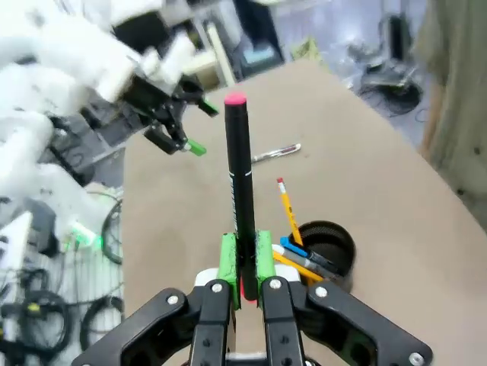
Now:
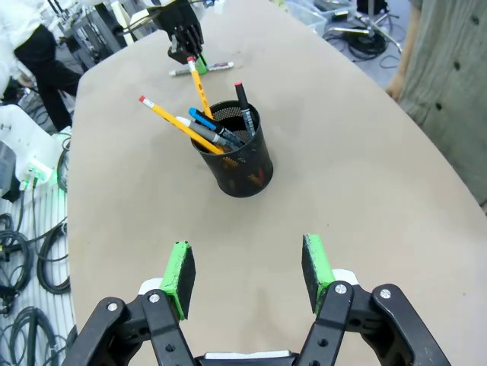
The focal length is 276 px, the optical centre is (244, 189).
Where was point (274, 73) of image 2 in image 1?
[342, 166]
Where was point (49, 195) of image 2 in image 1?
[91, 260]
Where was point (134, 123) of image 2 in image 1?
[195, 210]
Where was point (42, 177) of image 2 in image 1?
[85, 240]
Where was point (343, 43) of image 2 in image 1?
[379, 96]
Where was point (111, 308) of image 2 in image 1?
on the gripper
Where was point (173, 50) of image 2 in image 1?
hidden
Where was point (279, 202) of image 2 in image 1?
hidden
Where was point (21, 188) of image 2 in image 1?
[62, 249]
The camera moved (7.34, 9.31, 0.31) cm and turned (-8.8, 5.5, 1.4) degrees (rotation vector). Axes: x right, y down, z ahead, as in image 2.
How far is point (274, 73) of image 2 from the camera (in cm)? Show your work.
Same point in image 1: (342, 166)
Lens distortion: too large to triangulate
Estimated depth ~ 47.2 cm
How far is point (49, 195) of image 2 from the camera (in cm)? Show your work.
Same point in image 1: (91, 260)
Lens distortion: too large to triangulate
Estimated depth ~ 67.0 cm
